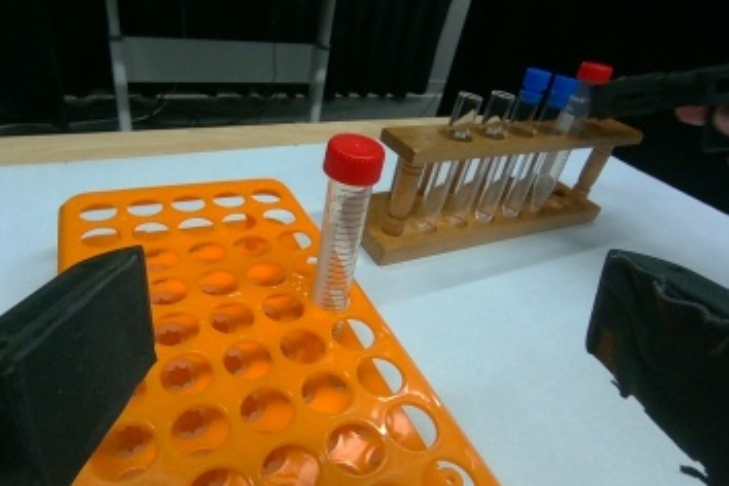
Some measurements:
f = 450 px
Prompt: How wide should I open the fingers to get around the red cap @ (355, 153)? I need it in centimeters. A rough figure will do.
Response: About 2 cm.

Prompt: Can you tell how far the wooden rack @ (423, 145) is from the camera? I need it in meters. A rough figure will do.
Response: About 0.27 m.

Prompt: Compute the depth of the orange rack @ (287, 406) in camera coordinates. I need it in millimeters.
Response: About 156 mm.

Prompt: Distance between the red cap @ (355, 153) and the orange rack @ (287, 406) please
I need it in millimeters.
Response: About 92 mm.

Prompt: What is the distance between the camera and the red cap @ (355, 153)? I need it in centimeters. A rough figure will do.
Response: About 16 cm.

